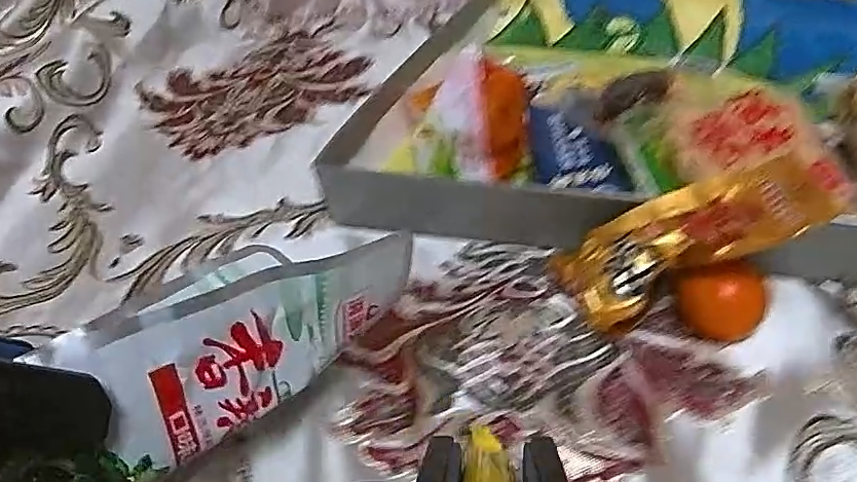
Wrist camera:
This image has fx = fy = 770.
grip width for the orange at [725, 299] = 3.4 centimetres
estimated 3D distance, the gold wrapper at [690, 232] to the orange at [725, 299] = 2.7 centimetres
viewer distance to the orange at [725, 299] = 25.5 centimetres
